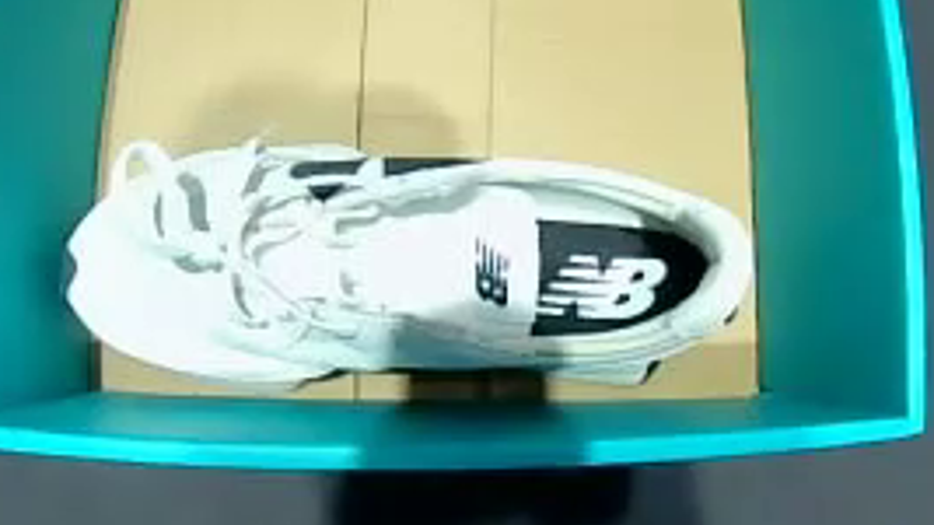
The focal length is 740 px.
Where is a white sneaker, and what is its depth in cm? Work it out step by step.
Pixel: (278, 267)
Endpoints: (405, 368), (413, 162)
Span in the image = √((413 − 405)² + (368 − 162)²) = 206 px
True span ≈ 7.7 cm
Depth = focal length × true span ÷ span in the image = 740 × 7.7 ÷ 206 = 27.7 cm
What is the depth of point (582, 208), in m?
0.314
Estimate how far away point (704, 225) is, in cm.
26.6
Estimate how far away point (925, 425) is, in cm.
42.5
